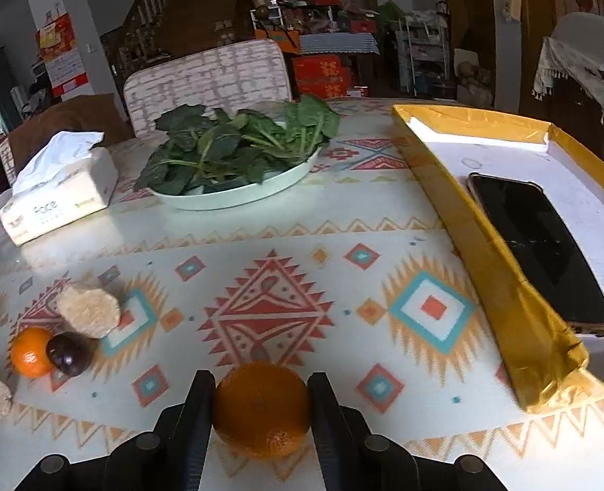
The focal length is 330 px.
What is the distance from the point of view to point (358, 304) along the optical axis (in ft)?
0.569

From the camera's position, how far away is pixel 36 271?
0.792ft

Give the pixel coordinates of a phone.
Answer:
(538,249)

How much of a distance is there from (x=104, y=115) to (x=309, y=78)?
4.924 feet

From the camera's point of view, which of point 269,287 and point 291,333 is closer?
point 291,333

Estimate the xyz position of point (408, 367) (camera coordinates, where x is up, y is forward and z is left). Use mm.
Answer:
(-55, 140, -52)

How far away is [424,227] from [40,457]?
286mm

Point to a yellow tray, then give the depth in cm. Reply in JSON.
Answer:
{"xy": [496, 270], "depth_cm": 13.8}

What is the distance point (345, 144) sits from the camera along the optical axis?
35.1 cm

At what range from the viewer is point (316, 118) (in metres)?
0.257

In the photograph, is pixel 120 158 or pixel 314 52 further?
pixel 314 52

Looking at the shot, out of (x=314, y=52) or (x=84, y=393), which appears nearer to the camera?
(x=84, y=393)

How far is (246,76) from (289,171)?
59.3 centimetres

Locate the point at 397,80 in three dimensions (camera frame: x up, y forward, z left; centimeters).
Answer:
(197.7, 338.1, -117.3)

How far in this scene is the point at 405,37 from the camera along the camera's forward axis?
9.857 feet

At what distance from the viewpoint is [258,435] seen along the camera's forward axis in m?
0.094

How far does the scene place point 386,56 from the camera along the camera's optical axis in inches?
131.49

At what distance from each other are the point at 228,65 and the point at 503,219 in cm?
72.6

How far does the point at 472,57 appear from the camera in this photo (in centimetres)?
263.7

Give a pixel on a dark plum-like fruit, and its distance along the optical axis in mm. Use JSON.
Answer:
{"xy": [69, 354], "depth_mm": 137}
